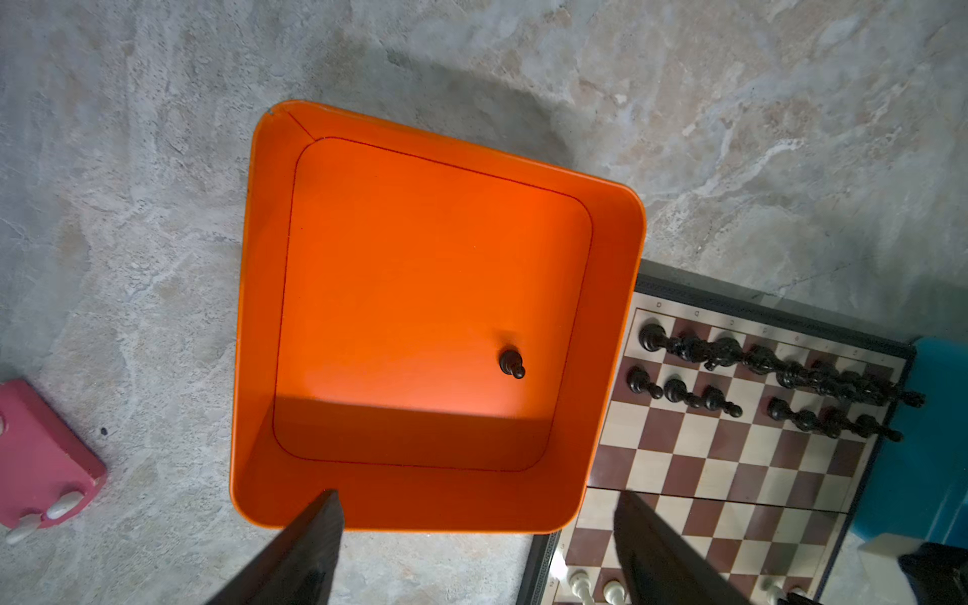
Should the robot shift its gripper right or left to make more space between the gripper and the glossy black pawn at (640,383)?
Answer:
left
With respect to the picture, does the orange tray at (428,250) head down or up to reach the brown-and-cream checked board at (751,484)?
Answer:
down
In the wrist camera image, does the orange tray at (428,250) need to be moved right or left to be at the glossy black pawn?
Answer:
right
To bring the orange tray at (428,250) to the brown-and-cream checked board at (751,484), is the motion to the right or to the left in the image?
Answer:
right
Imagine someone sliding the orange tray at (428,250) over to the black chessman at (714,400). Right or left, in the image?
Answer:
right
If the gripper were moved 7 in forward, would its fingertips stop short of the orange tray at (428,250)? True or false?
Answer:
false
